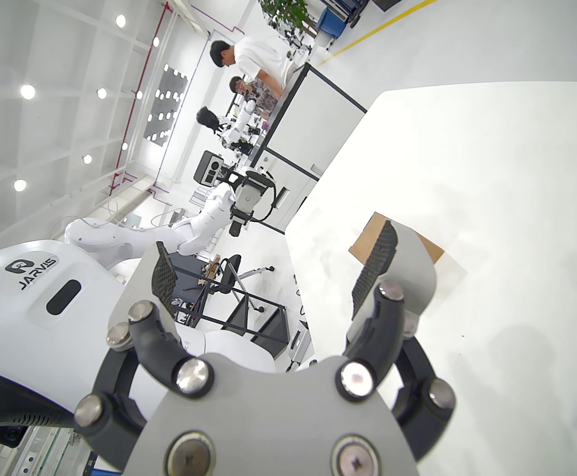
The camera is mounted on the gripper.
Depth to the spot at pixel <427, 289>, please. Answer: Around 7.8 centimetres.
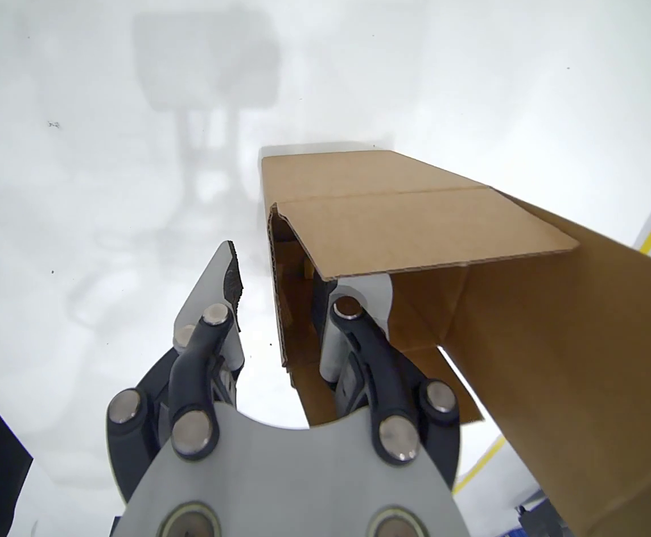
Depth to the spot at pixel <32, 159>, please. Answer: Around 12.8 centimetres.
